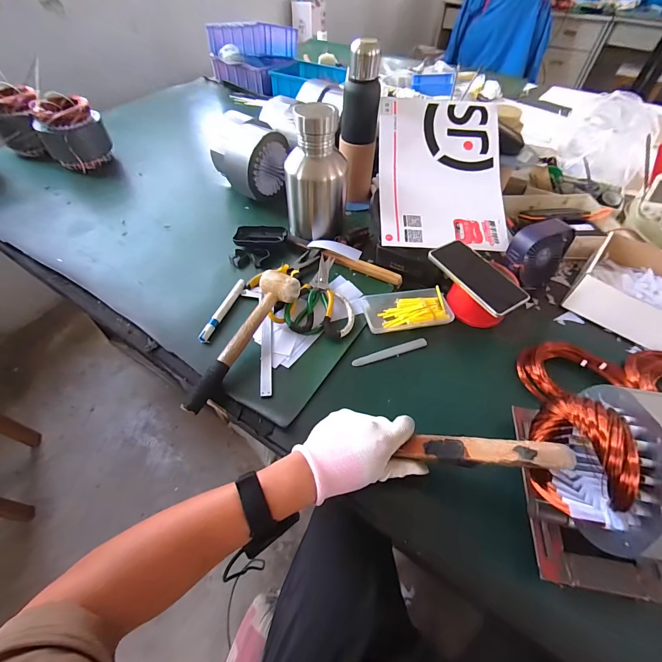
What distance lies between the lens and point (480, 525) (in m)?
0.429

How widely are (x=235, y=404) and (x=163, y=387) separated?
1034mm

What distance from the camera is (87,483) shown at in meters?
1.173

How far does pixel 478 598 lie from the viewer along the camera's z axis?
412 millimetres

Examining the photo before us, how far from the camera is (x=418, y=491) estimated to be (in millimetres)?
467

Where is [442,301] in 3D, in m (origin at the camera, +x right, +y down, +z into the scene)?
(0.200, -0.053, 0.604)

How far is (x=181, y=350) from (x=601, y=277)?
75.3 centimetres

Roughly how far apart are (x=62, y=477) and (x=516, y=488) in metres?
1.454

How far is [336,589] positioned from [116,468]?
3.498 feet

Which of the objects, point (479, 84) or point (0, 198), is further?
point (479, 84)

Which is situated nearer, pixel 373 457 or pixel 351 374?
pixel 373 457

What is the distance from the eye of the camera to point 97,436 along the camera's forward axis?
1.256 meters

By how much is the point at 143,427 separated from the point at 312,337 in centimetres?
100.6

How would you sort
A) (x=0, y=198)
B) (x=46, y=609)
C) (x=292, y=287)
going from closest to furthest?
(x=46, y=609) < (x=292, y=287) < (x=0, y=198)

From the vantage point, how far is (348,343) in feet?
1.834

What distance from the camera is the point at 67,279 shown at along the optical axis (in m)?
0.639

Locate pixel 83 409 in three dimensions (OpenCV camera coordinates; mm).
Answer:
(-948, 303, 1269)

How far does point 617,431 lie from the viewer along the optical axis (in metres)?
0.279

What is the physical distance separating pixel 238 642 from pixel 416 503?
1.202ft

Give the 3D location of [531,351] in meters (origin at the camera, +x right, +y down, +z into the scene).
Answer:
(0.330, 0.035, 0.550)

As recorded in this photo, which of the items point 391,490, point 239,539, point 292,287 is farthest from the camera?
point 292,287

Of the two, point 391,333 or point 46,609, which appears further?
point 391,333

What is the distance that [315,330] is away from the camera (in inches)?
22.40
